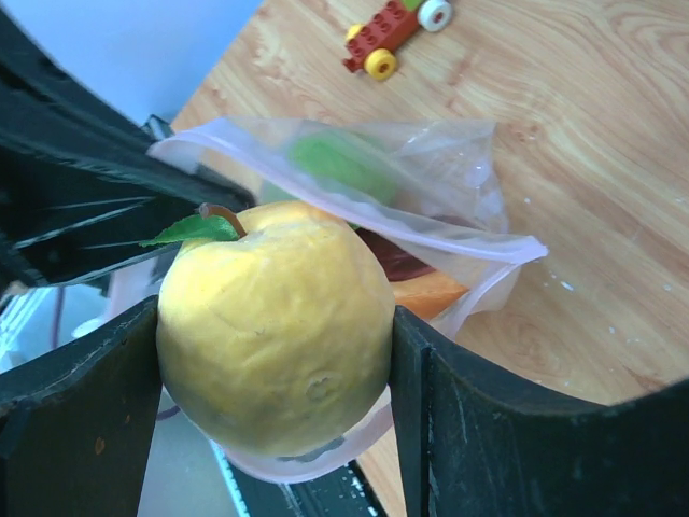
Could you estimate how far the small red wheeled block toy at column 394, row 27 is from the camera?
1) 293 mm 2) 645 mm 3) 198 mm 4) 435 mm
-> 4
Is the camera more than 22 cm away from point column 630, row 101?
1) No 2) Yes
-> 2
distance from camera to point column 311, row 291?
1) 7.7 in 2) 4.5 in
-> 2
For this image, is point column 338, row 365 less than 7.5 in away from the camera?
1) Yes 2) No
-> 1
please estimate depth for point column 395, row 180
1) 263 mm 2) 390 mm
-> 2
